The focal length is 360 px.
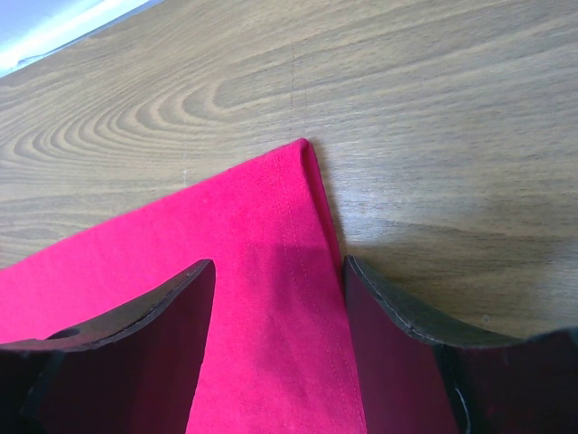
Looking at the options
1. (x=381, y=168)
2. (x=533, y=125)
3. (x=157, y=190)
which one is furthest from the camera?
(x=157, y=190)

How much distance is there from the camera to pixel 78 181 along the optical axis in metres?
0.26

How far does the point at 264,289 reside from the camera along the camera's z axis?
0.17 m

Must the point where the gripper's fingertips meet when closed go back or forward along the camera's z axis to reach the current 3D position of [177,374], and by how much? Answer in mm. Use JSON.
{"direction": "back", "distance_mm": 49}

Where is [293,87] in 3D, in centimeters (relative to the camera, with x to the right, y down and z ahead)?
(0.1, -5.9, 15.9)

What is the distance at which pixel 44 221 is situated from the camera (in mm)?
290

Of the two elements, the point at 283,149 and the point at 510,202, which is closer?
the point at 510,202

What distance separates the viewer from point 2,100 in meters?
0.31

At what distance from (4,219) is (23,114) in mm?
105

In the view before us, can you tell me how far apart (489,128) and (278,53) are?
0.10 m

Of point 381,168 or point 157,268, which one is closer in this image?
point 381,168

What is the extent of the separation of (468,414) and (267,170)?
13.0 centimetres

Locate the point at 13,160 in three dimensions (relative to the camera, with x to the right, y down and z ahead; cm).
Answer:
(-24.5, -5.2, 31.2)

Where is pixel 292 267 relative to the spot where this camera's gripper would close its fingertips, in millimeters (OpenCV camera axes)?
(6, 3, 15)

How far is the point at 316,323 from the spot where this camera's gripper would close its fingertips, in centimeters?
3.4

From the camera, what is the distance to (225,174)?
0.18 m

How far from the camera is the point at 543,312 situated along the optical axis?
117mm

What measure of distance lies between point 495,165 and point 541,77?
0.03 m

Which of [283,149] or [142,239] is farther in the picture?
[142,239]

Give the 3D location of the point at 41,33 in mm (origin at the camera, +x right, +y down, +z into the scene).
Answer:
(-192, -142, 271)

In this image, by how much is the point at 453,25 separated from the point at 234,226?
0.413 ft

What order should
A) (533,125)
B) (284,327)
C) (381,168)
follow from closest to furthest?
(533,125) < (381,168) < (284,327)

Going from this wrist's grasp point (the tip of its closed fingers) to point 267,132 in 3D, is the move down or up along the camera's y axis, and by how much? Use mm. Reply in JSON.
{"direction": "up", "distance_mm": 60}

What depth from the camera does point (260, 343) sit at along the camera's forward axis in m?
0.18

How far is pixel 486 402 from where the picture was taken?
0.156 feet

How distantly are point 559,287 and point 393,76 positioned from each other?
9.3cm

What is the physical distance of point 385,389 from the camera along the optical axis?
87mm
